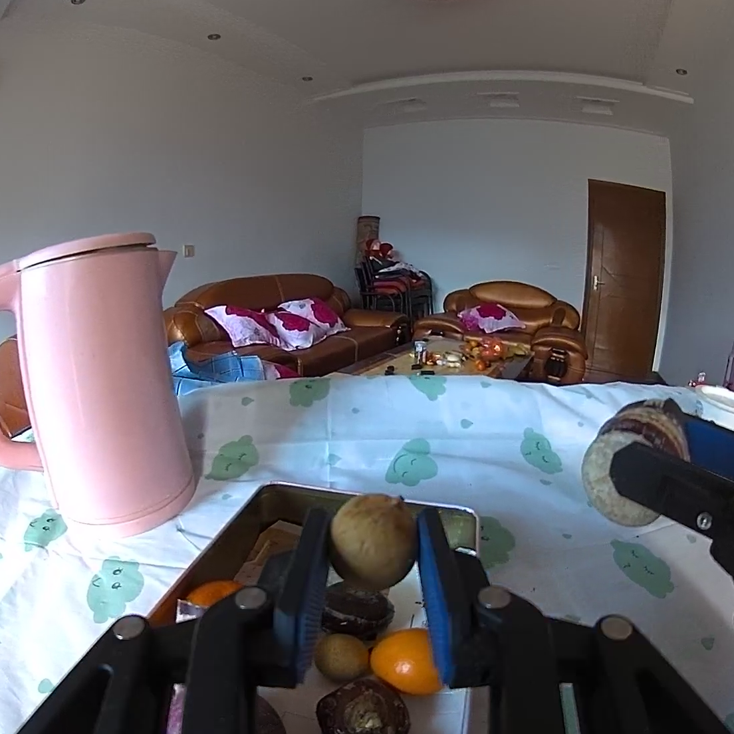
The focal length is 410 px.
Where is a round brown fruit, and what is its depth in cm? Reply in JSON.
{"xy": [373, 549], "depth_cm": 10.1}
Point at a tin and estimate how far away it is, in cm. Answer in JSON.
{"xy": [455, 516], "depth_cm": 25.4}
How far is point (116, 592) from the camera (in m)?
0.215
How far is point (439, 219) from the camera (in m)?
4.063
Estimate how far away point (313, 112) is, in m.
3.247
